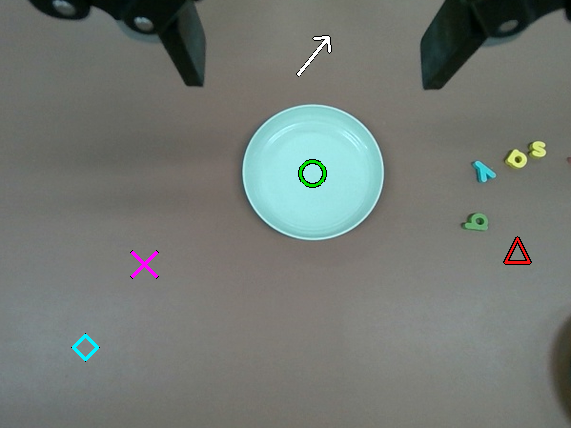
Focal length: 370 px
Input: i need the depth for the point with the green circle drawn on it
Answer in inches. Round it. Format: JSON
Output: {"answer_in": 21}
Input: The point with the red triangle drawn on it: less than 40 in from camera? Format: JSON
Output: {"answer": true}
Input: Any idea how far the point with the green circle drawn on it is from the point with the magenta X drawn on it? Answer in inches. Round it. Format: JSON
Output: {"answer_in": 11}
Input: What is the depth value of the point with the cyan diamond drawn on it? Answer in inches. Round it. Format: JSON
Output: {"answer_in": 20}
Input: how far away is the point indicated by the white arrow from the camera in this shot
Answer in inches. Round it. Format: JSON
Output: {"answer_in": 23}
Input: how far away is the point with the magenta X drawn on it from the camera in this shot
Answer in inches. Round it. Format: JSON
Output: {"answer_in": 21}
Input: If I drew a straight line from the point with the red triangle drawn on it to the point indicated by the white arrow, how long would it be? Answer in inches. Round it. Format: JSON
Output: {"answer_in": 17}
